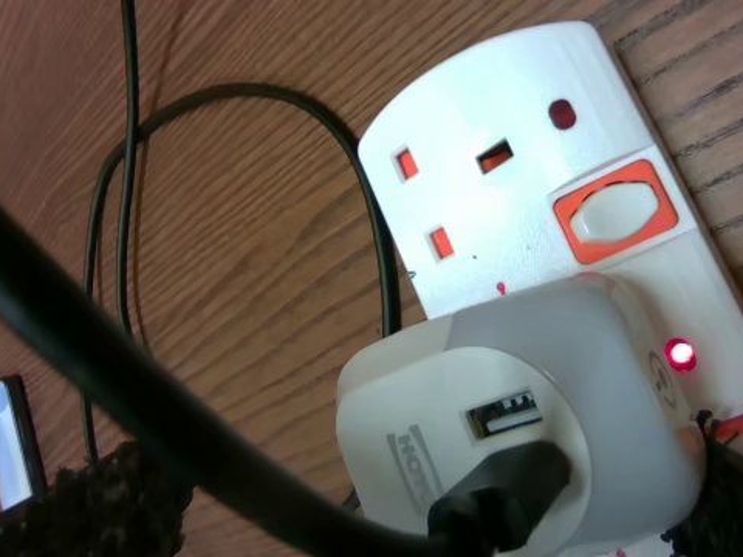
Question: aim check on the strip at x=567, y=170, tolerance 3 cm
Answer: no

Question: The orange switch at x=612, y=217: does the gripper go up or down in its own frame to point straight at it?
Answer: Go up.

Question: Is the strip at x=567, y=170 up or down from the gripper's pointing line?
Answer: It's up.

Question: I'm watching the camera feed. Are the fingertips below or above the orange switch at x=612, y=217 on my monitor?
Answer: In the photo, the fingertips are below the orange switch at x=612, y=217.

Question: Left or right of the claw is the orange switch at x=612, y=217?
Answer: The answer is right.

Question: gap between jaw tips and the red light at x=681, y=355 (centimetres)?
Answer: That's about 5.3 cm.

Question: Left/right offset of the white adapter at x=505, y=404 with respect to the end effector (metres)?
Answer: Looks like 0.012 m right.

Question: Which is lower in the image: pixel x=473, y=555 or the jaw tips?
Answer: Pixel x=473, y=555 is lower in the image.

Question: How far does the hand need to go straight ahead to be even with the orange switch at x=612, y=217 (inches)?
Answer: 1.1 in.

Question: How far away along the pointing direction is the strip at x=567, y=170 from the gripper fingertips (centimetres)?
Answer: 3.4 cm in the pointing direction.

